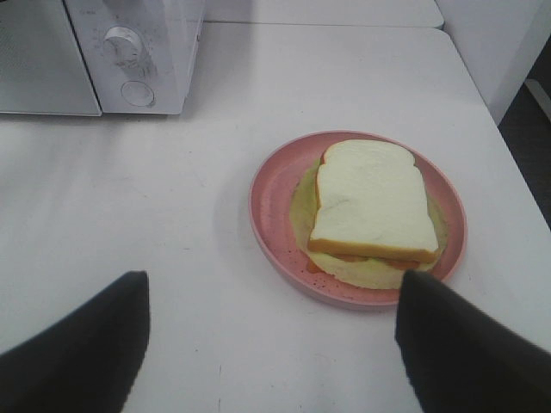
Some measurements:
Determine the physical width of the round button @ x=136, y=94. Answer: 36 millimeters
